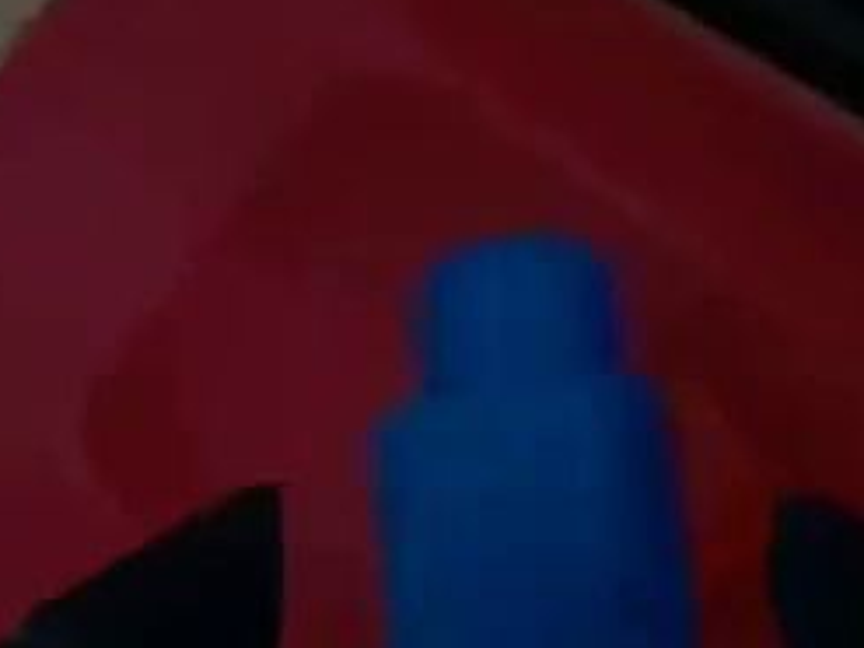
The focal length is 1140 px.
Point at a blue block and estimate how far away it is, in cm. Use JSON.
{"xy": [522, 481], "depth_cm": 13.1}
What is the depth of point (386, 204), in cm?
22.4
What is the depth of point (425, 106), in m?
0.23
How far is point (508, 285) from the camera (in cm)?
14.1
